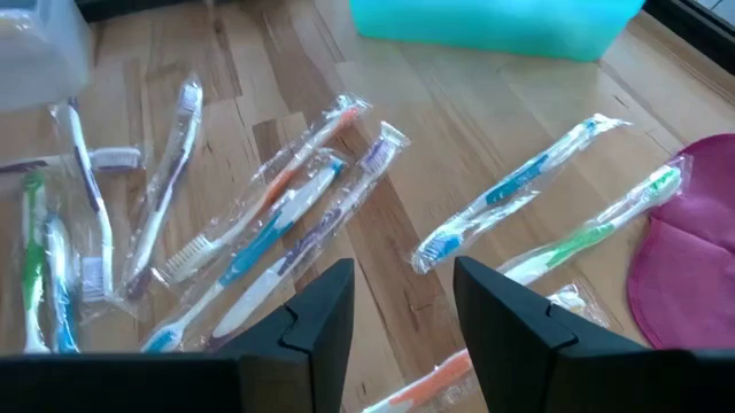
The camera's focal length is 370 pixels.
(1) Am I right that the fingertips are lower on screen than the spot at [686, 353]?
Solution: no
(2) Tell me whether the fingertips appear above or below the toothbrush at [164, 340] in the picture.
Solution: above
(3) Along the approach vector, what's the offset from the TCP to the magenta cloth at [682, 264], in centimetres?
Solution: about 11.0 centimetres
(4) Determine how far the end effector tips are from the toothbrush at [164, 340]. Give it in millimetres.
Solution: about 178 millimetres
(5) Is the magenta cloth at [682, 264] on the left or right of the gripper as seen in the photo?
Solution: right
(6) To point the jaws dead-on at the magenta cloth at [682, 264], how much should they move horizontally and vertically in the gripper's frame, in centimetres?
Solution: right: 18.4 centimetres and down: 6.2 centimetres
